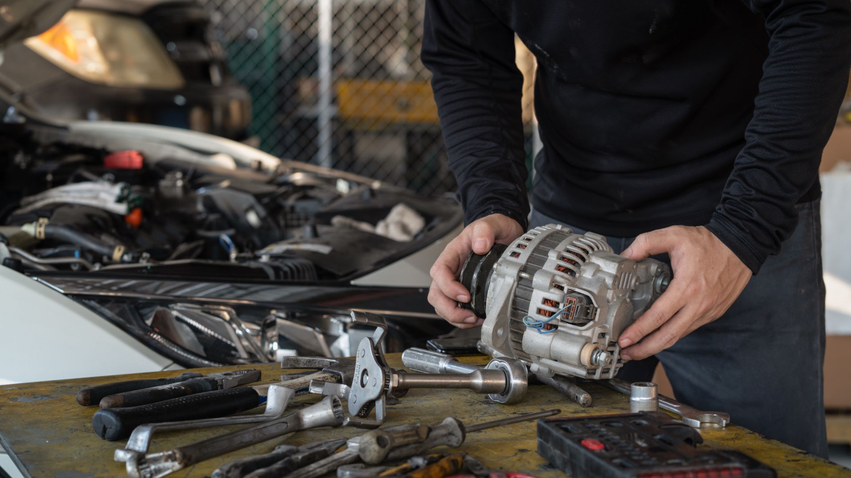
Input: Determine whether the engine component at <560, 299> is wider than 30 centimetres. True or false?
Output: false
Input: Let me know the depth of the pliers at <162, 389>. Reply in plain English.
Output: Depth: 103.3 centimetres.
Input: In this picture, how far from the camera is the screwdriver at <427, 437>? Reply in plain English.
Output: The camera is 92.4 centimetres from the screwdriver at <427, 437>.
